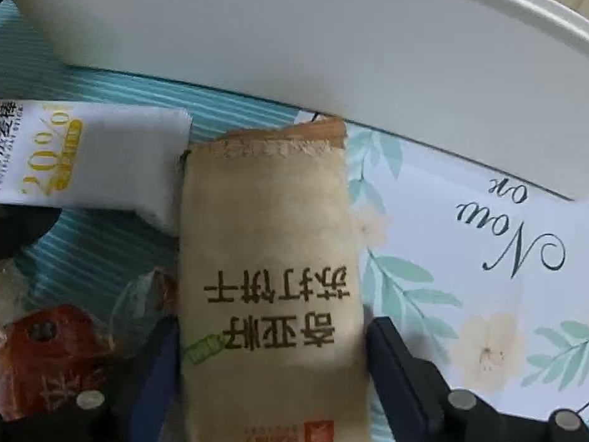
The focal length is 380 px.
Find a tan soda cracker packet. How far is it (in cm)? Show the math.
Pixel: (272, 314)
Edge pixels: (178, 314), (359, 294)
Span in pixels = √((359 − 178)² + (314 − 294)²) = 182 px
Actual span ≈ 5.6 cm
Depth = focal length × actual span ÷ span in pixels = 380 × 5.6 ÷ 182 = 11.7 cm
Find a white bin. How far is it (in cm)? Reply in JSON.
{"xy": [390, 34], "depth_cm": 10.0}
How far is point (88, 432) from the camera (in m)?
0.064
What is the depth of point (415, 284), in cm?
13.1
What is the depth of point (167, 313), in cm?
12.4
